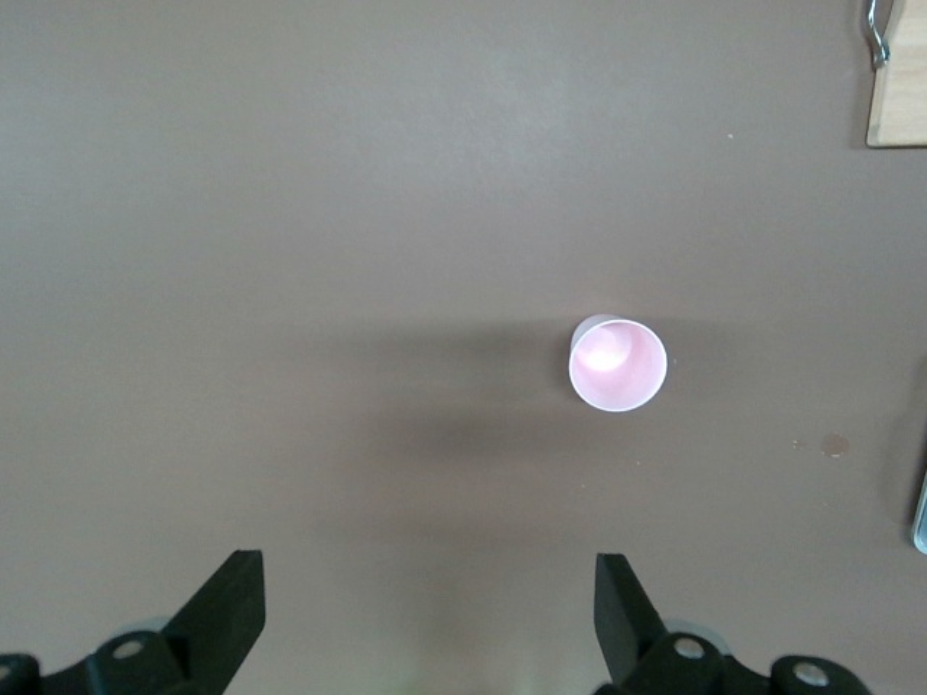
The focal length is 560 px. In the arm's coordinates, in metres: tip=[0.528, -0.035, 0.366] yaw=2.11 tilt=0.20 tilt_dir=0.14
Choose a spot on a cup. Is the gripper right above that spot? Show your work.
Cup: at (619, 364)
Spot straight below the gripper: (487, 313)
Offset right in the picture ~ 0.122 m
Offset up in the picture ~ -0.049 m
Picture right, in the arm's axes = (cos(yaw), sin(yaw)) = (cos(2.11), sin(2.11)) = (-0.513, 0.858)
Picture up, in the arm's axes = (-sin(yaw), cos(yaw)) = (-0.858, -0.513)
Move = offset right * picture right + offset up * picture up = 0.122 * (-0.513, 0.858) + (-0.049) * (-0.858, -0.513) = (-0.021, 0.130) m
Goal = tip + move = (0.528, -0.035) + (-0.021, 0.130) = (0.507, 0.095) m
Length of the move = sqrt((-0.021)**2 + 0.130**2) = 0.132 m
Lined up (within 0.02 m)? 0.132 >= 0.02, so no
